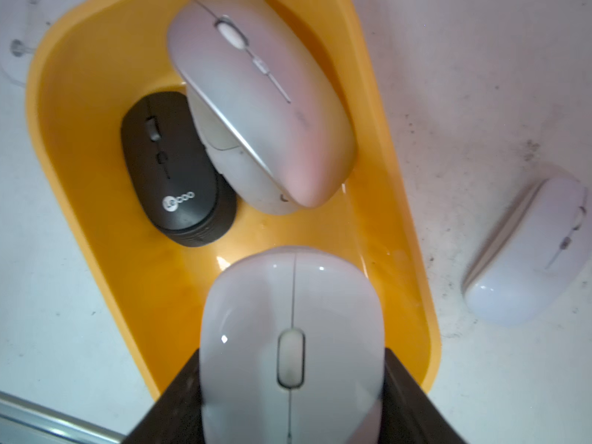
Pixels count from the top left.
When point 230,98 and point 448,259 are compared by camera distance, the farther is point 448,259.
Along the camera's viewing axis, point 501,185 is 19.1 cm out.
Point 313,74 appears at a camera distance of 12.6 cm.
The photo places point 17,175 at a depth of 19.4 cm.
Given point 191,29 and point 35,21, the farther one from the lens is point 35,21.
